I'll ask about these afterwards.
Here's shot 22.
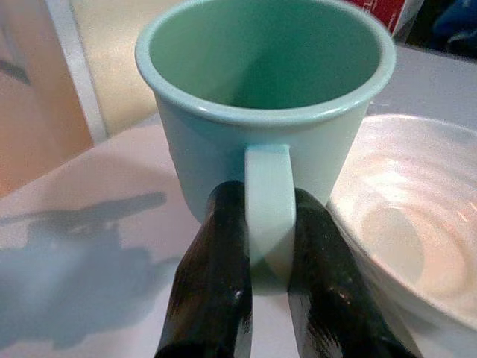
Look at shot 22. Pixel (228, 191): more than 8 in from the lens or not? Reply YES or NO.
NO
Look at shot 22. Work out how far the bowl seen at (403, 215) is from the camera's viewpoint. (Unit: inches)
8.6 in
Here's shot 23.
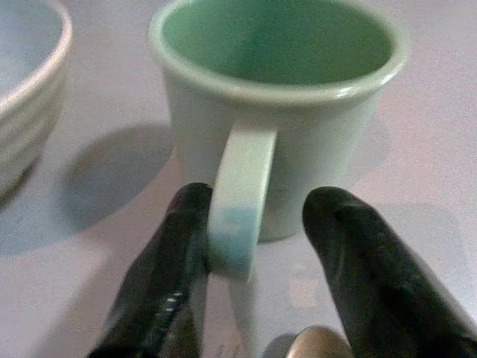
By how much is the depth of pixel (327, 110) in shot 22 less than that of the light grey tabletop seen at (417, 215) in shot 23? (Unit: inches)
2.6 in
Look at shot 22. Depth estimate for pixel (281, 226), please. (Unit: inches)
2.8 in
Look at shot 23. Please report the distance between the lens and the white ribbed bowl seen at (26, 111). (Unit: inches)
4.2 in
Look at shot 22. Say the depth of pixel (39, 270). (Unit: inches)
7.0 in
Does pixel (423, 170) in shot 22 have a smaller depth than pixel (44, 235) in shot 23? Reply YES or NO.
NO
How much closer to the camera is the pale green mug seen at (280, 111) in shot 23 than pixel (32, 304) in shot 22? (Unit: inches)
3.4 in
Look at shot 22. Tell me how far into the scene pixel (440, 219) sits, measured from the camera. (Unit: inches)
8.6 in
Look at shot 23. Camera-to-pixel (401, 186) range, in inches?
5.9 in
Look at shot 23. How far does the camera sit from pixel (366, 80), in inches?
3.4 in
